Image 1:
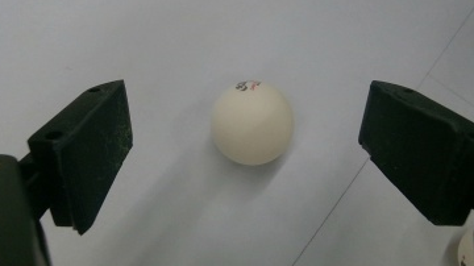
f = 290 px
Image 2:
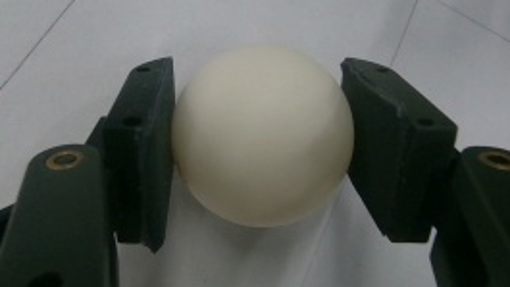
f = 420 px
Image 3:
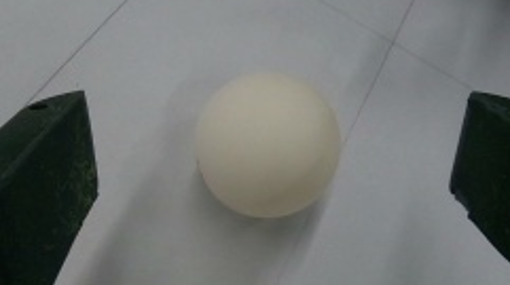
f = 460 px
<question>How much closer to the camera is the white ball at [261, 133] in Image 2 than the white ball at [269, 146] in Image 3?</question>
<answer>2.4 cm</answer>
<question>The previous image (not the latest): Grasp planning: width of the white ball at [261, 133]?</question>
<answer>4.1 cm</answer>
